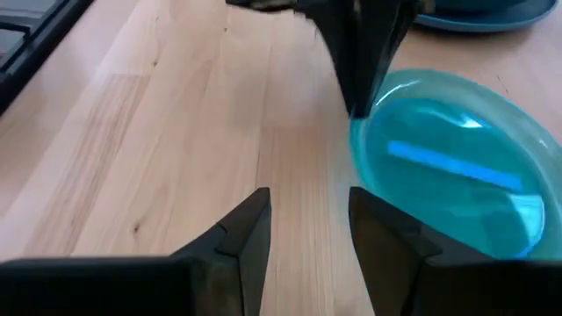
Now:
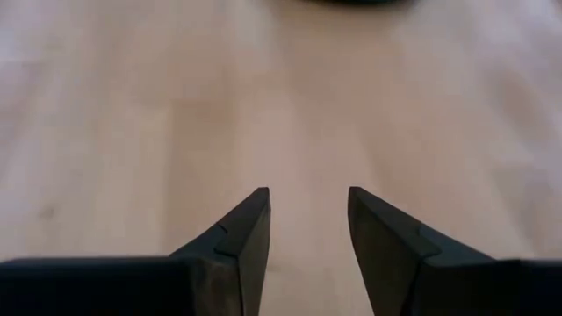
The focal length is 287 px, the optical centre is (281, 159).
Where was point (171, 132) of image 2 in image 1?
[251, 153]
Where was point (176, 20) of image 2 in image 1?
[261, 39]
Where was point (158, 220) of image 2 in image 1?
hidden
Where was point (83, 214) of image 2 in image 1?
[161, 229]
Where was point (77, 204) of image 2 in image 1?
[156, 217]
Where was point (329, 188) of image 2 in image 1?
hidden
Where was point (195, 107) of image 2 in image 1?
[276, 128]
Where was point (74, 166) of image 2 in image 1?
[156, 177]
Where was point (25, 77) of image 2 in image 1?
[120, 86]
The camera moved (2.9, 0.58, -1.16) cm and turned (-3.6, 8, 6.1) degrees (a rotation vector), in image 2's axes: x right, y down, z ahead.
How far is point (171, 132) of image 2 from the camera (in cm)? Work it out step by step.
Match in image 1: (251, 153)
Lens distortion: small
Without the rotation = (251, 153) rotated by (3.6, -8, -6.1) degrees = (208, 140)
Shift in x = 208 - 171 = 37 px
Pixels from centre = 208 - 281 = -73 px
Depth = (focal length * move right - pixels from centre * move ahead) / shift = (287 * 2.9 - (-73) * (-1.16)) / 37 = (832.3 - 84.68) / 37 = 747.62 / 37 = 20.2 cm
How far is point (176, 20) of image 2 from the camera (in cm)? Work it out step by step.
Match in image 1: (261, 39)
Lens distortion: small
Without the rotation = (261, 39) rotated by (3.6, -8, -6.1) degrees = (204, 19)
Shift in x = 204 - 176 = 28 px
Pixels from centre = 204 - 281 = -77 px
Depth = (focal length * move right - pixels from centre * move ahead) / shift = (287 * 2.9 - (-77) * (-1.16)) / 28 = (832.3 - 89.32) / 28 = 742.98 / 28 = 26.5 cm
